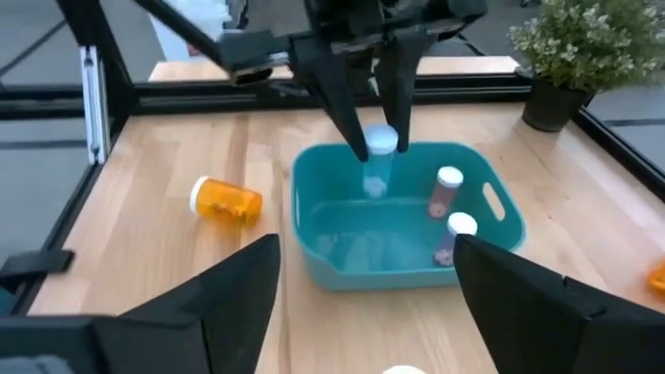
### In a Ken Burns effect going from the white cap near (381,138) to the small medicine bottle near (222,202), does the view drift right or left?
Left

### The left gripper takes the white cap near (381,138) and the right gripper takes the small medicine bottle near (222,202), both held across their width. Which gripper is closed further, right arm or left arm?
Left arm

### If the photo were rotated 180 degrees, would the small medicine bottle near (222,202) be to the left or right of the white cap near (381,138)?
Right

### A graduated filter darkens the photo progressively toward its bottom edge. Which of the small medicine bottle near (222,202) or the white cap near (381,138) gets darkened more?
The small medicine bottle

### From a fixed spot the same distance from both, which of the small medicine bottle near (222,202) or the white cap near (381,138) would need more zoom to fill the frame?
The white cap

